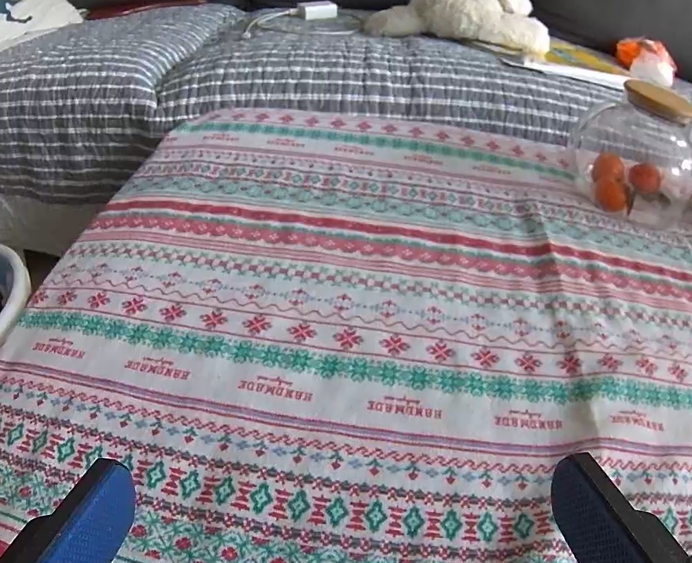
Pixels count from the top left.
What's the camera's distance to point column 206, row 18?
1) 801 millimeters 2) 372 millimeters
1) 801 millimeters

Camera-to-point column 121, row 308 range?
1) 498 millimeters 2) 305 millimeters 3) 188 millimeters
2) 305 millimeters

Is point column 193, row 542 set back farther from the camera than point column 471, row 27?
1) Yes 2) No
2) No

